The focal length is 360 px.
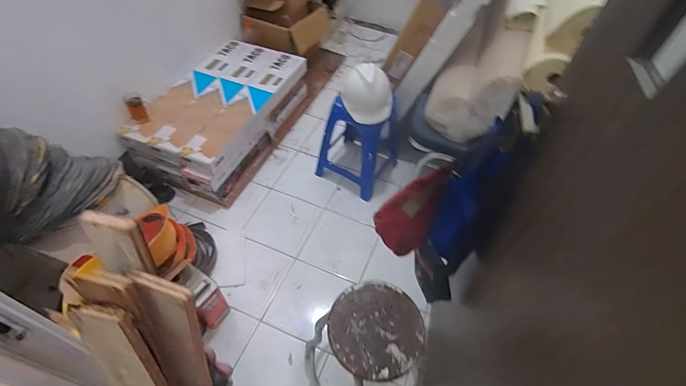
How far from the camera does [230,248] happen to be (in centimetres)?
158.5

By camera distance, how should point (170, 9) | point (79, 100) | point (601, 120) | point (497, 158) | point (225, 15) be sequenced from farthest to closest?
1. point (225, 15)
2. point (170, 9)
3. point (79, 100)
4. point (497, 158)
5. point (601, 120)

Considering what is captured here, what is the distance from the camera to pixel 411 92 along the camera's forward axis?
163.6 cm

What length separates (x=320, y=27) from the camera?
229.9cm

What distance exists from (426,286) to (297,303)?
603mm

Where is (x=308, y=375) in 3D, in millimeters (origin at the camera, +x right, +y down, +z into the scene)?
(-121, 647, 1276)

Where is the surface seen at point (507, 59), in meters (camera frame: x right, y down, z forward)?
(0.610, -0.496, 1.334)

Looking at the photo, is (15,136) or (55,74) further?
(55,74)

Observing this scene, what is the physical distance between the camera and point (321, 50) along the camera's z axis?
2525 mm

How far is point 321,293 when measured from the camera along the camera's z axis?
148.6 cm

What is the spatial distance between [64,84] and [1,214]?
21.90 inches

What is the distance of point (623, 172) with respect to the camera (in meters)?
0.462

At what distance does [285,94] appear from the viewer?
6.546ft

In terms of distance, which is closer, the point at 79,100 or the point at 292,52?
the point at 79,100

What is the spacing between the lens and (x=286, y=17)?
2102mm

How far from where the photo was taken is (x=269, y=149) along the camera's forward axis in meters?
1.949

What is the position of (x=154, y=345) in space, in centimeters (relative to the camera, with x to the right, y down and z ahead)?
(-14.5, 11.7, 27.7)

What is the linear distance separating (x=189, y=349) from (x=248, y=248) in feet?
4.483

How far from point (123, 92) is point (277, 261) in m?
1.033

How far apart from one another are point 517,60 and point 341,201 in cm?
96.6

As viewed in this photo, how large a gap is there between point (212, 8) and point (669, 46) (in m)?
2.037

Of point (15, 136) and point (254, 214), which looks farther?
point (254, 214)

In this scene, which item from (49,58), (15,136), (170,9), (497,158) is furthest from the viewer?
(170,9)
